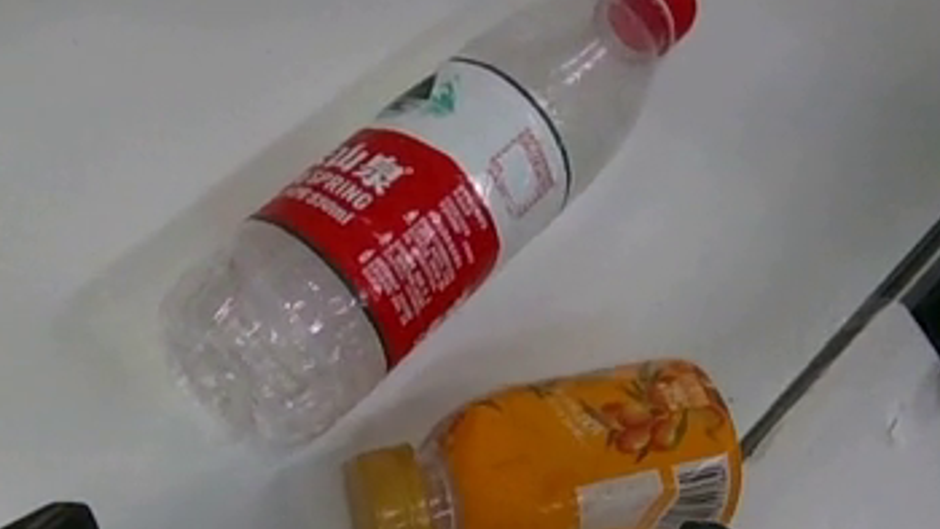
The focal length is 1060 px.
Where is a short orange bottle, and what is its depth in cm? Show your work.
Pixel: (597, 463)
Edge pixels: (354, 511), (736, 440)
Size in the image = √((736 - 354)² + (511 - 440)²) = 389 px
True size ≈ 11.9 cm
Depth = focal length × true size / size in the image = 1060 × 11.9 / 389 = 32.4 cm
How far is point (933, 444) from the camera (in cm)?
44.4
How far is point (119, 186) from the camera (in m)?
0.333
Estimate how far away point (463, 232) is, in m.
0.311
